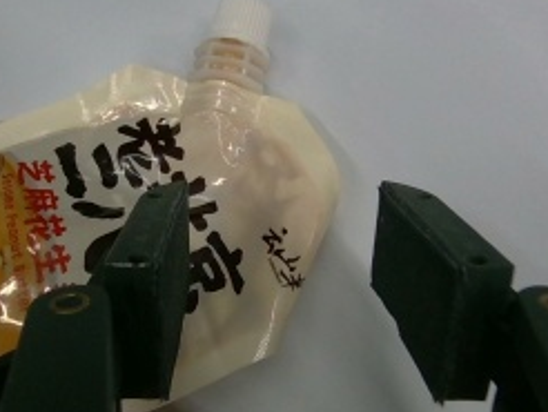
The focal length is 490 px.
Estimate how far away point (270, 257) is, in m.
0.11
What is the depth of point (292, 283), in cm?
10.5
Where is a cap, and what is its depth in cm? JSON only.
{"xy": [243, 16], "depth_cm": 13.7}
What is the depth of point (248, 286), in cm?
10.8
